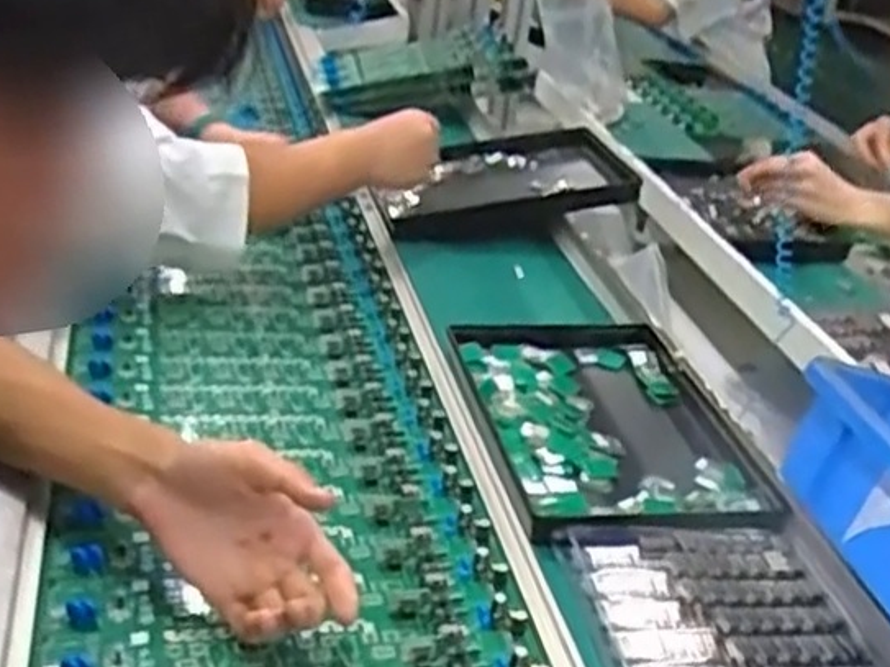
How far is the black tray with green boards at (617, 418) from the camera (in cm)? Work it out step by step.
Endpoints: (451, 331), (781, 519)
True size ~ 30.7 cm
Size in pixels = sqrt((781 - 451)**2 + (519 - 331)**2) = 380 px
Focal length ~ 1100 px
Distance = focal length * true size / size in pixels = 1100 * 30.7 / 380 = 88.9 cm
